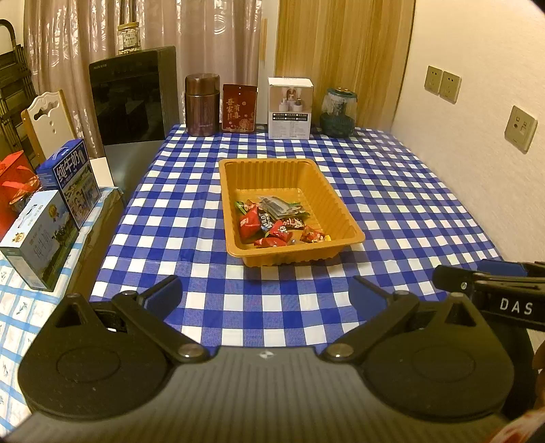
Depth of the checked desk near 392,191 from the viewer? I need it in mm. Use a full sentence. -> The checked desk near 392,191 is at a depth of 595 millimetres.
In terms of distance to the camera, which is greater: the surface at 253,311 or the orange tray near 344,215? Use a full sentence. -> From the camera's viewpoint, the farther of the surface at 253,311 and the orange tray near 344,215 is the orange tray near 344,215.
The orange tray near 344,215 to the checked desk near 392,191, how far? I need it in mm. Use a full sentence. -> The distance from the orange tray near 344,215 to the checked desk near 392,191 is 263 millimetres.
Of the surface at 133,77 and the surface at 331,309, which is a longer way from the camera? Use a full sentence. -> Of the pair the surface at 133,77 and the surface at 331,309, the one farther out is the surface at 133,77.
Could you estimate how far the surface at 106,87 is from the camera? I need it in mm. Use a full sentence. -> The camera sees the surface at 106,87 at a depth of 765 millimetres.
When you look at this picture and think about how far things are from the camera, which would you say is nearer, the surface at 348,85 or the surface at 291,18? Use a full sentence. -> Of the surface at 348,85 and the surface at 291,18, the camera is closer to the surface at 291,18.
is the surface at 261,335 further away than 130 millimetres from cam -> yes
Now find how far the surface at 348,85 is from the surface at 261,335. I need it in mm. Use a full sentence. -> The estimated distance from the surface at 348,85 to the surface at 261,335 is 861 millimetres.
